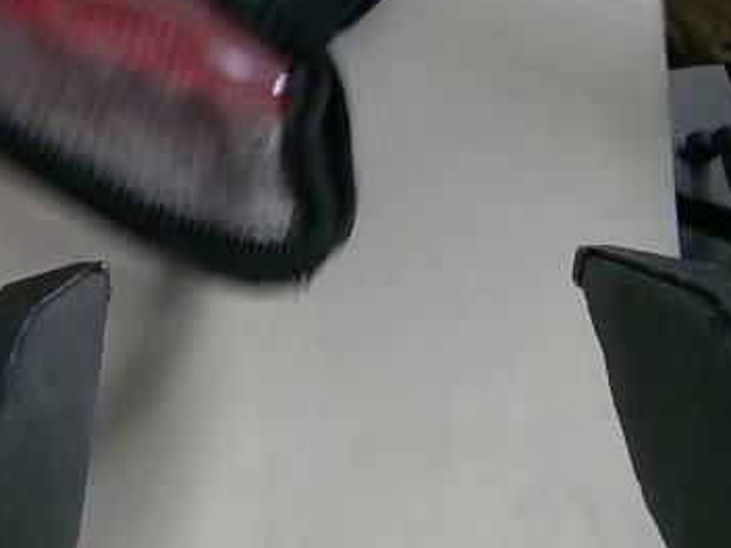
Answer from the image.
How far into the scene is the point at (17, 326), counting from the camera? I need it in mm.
75 mm
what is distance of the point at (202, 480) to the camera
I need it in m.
0.15 m
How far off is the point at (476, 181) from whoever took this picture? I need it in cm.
22 cm
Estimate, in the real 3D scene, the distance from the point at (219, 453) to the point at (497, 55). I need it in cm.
15 cm
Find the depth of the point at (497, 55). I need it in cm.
25 cm
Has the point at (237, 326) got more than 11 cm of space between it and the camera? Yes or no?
yes
